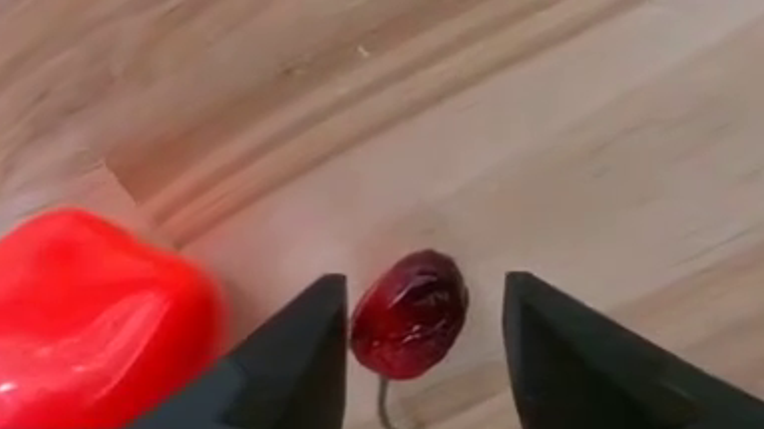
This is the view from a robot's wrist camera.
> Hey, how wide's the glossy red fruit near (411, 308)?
2.4 centimeters
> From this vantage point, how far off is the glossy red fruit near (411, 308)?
11.2 centimeters
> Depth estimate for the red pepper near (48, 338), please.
8.7 centimeters
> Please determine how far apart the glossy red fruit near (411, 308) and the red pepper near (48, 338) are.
5.6 centimeters
